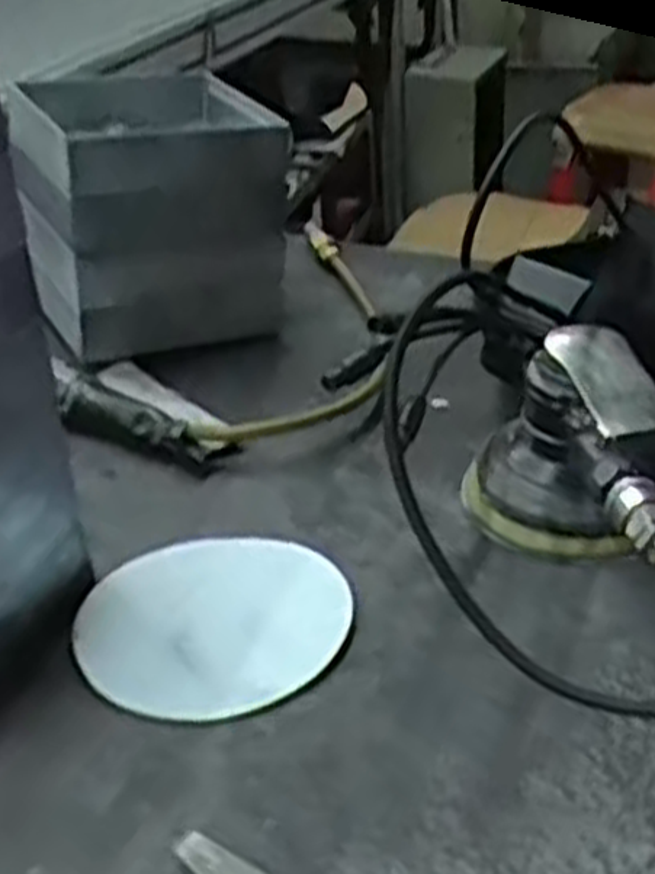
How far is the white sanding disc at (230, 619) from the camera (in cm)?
50.6
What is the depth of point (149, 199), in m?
0.66
